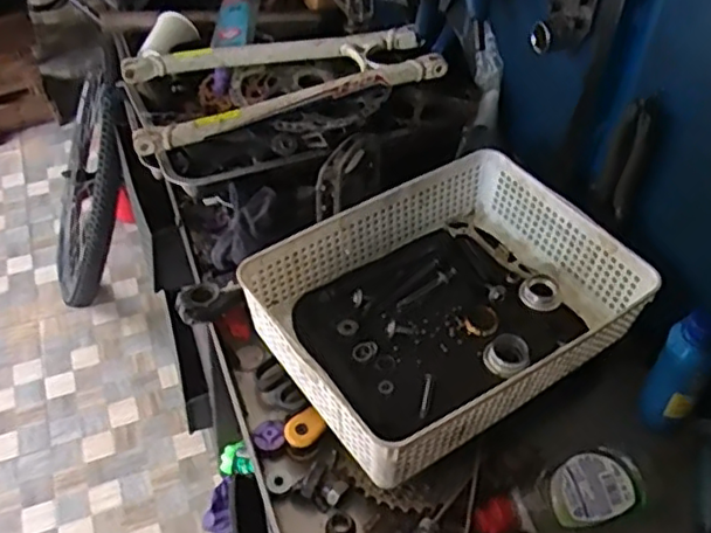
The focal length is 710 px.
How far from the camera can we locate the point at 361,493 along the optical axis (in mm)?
632

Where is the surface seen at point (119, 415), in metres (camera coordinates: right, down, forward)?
(-0.553, 0.350, 1.662)

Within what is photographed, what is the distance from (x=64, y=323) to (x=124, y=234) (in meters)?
0.354

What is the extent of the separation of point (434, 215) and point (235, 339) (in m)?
0.258

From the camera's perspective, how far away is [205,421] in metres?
1.409

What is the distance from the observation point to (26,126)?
2299mm

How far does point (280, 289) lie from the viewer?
71.3 centimetres

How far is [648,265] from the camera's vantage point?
0.673 meters

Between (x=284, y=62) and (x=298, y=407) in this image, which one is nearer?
(x=298, y=407)

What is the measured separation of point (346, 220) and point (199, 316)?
186 millimetres

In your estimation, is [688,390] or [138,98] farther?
[138,98]

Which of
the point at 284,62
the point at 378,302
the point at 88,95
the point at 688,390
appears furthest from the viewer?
the point at 88,95

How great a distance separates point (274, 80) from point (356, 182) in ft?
0.749

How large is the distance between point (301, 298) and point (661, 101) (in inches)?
15.36

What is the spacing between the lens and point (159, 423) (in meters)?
1.637

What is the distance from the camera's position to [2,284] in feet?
6.285

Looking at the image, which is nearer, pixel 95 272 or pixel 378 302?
pixel 378 302

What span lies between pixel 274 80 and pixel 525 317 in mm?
436

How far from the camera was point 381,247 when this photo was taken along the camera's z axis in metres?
0.769

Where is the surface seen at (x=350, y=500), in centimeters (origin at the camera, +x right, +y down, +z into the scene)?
(-0.5, 20.7, 62.5)

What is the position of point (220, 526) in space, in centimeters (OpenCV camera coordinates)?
(-25.0, 48.1, 130.9)

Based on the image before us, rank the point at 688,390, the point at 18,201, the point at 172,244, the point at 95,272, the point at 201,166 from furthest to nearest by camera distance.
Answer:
the point at 18,201
the point at 95,272
the point at 172,244
the point at 201,166
the point at 688,390

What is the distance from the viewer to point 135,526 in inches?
58.51
